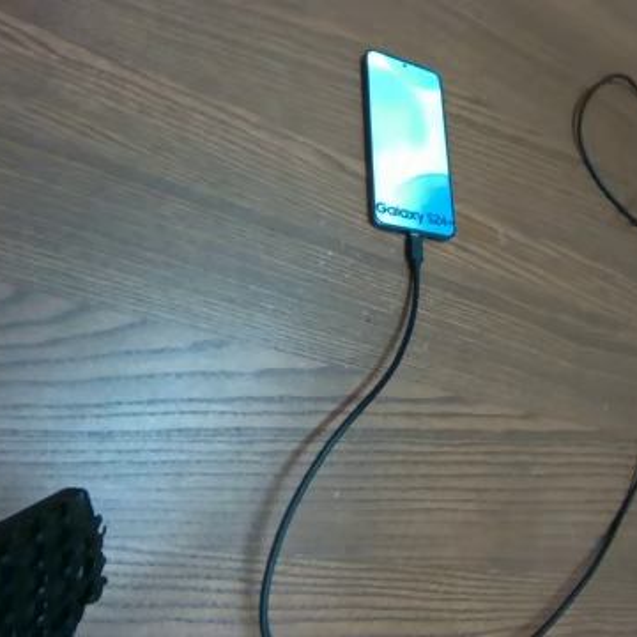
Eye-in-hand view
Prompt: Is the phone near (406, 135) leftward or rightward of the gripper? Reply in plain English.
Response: Compared with the jaws, the phone near (406, 135) is off to the right.

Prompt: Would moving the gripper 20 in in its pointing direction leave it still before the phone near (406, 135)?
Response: no

